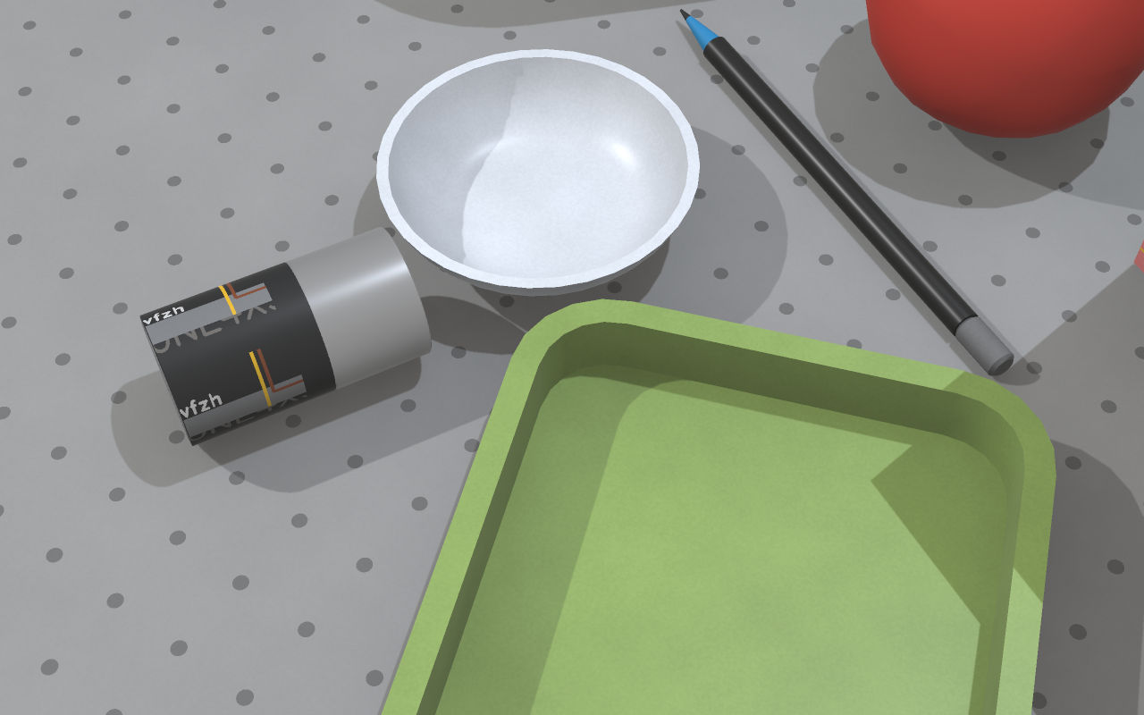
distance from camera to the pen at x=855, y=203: 40.5 cm
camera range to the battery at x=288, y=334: 35.3 cm
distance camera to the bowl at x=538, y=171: 41.7 cm
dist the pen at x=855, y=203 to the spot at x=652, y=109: 5.9 cm
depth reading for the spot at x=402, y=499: 36.2 cm
